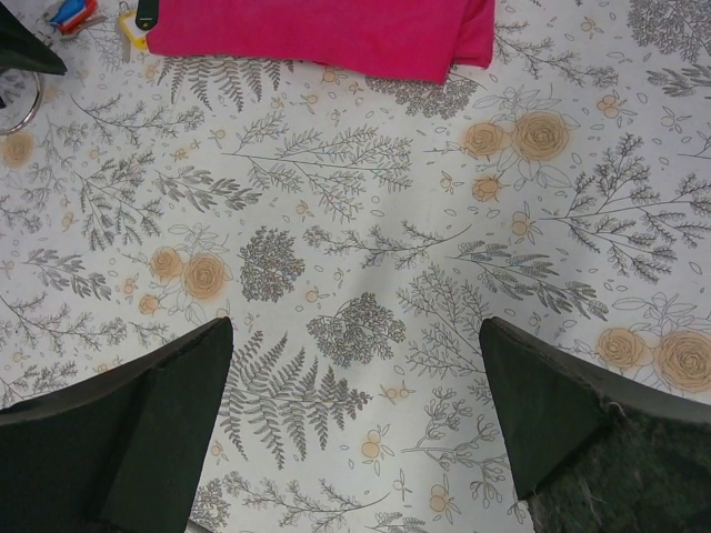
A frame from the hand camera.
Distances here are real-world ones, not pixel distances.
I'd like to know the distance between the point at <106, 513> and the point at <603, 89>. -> Approximately 37.3 cm
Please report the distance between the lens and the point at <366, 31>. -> Approximately 34.7 cm
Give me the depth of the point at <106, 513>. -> Approximately 7.6 cm
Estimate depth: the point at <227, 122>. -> Approximately 38.5 cm
